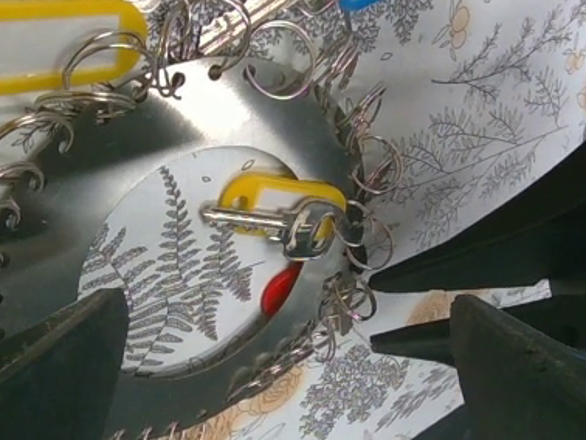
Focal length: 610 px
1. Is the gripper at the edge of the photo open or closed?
The gripper is open.
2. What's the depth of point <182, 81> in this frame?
Maybe 169 mm.
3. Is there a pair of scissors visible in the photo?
No, there is not.
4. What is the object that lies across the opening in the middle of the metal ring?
A key with a yellow tag
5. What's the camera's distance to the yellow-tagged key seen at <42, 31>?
The yellow-tagged key seen at <42, 31> sits about 139 mm away.
